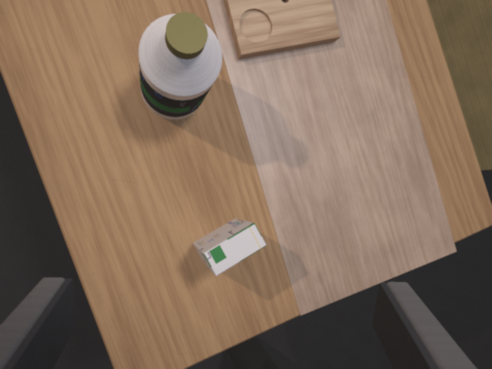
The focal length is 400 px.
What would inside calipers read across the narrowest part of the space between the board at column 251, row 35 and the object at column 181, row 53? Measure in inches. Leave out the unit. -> 1.8
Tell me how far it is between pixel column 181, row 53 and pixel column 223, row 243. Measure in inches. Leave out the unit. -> 6.5
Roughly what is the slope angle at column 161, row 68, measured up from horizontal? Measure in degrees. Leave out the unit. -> 55
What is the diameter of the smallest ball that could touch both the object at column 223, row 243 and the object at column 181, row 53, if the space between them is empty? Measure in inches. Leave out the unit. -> 4.8
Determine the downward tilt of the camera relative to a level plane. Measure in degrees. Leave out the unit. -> 76
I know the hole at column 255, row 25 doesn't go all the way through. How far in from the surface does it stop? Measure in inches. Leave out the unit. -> 0.2
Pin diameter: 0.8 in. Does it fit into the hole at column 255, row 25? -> yes
